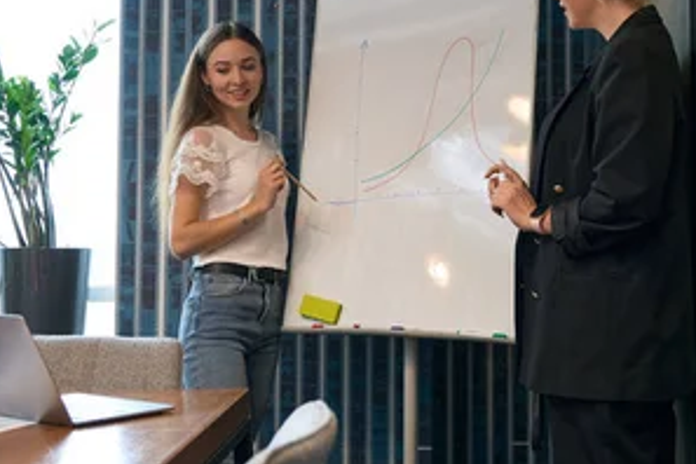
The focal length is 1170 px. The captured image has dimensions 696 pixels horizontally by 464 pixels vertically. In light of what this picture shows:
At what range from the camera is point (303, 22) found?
348cm

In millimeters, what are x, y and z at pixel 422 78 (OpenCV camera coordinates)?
(203, -415, 3141)

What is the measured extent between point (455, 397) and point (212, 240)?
1258mm

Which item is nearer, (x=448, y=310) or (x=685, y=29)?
(x=685, y=29)

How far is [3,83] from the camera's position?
11.3 ft

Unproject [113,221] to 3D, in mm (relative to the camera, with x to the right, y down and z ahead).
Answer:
(-759, -36, 3892)

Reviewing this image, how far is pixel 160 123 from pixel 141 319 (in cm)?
58

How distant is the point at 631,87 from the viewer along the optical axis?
87.6 inches

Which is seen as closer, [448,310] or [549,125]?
[549,125]

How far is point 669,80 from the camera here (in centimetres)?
226

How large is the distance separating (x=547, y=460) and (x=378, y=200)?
4.10 feet

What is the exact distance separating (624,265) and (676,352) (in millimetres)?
196

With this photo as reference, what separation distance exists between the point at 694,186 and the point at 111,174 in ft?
7.00

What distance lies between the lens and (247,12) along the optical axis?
11.5 ft

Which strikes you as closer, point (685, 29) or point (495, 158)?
point (685, 29)

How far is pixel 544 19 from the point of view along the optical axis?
3.77 m

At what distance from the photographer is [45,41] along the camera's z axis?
402 centimetres

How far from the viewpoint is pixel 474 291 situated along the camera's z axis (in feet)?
9.72

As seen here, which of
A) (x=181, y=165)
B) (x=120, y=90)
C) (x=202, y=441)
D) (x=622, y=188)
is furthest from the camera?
(x=120, y=90)

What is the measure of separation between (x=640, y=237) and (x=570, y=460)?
469mm

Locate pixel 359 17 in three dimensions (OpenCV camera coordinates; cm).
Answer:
(3, -60, 327)

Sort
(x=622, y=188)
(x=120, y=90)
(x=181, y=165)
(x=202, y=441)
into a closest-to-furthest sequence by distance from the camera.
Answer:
(x=202, y=441) → (x=622, y=188) → (x=181, y=165) → (x=120, y=90)

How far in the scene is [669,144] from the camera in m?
2.24
